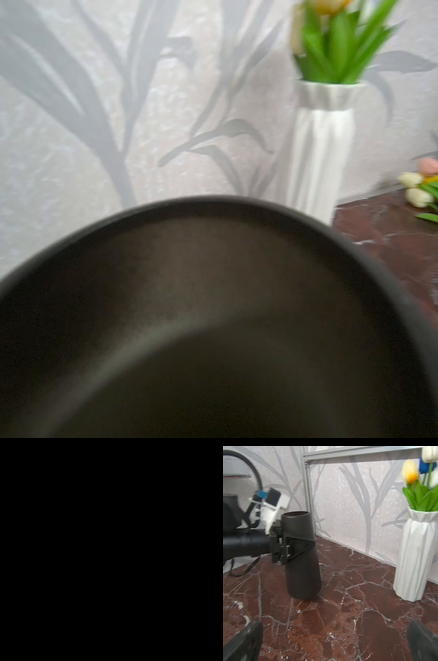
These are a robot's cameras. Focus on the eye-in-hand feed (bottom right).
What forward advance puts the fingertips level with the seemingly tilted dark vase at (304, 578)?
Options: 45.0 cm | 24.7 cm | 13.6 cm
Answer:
24.7 cm
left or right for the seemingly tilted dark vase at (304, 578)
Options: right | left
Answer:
left
